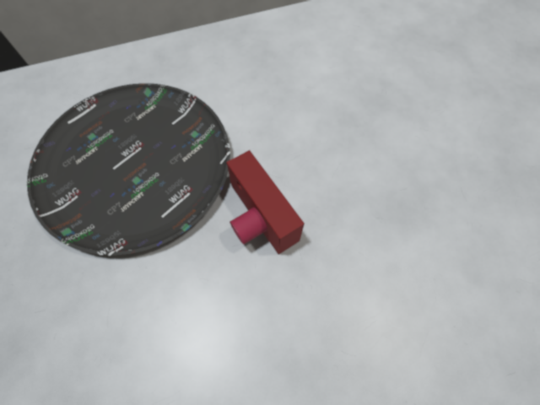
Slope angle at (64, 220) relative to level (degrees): 23
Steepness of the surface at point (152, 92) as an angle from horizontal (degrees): 30
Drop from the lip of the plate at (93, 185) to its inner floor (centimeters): 1.0
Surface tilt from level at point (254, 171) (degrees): 0
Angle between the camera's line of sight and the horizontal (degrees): 65
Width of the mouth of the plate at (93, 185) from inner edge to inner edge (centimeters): 18.4
